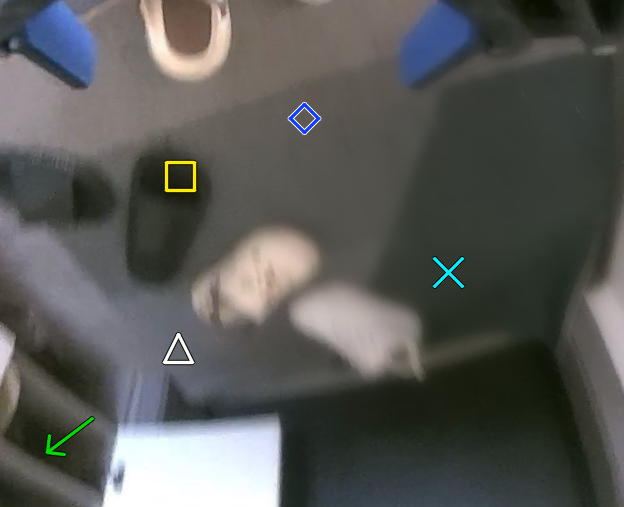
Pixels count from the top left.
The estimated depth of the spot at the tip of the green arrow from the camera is 95 centimeters.
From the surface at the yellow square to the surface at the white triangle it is 49 centimeters.
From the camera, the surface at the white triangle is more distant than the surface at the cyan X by 14 centimeters.
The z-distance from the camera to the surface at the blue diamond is 65 centimeters.
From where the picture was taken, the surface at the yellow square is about 69 centimeters away.
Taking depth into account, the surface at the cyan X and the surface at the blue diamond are 43 centimeters apart.
